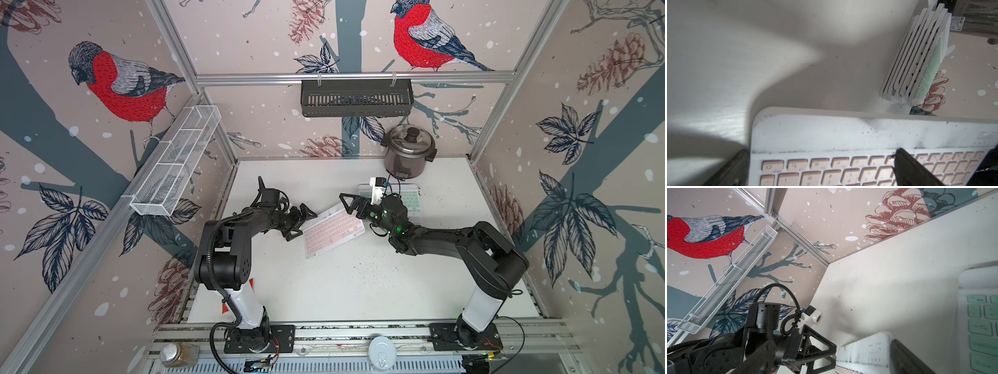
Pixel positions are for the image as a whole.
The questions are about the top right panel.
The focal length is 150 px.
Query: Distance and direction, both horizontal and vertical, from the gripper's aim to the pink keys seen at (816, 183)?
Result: 0.3 cm left and 2.7 cm down
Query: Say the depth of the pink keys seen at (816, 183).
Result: around 10.6 cm
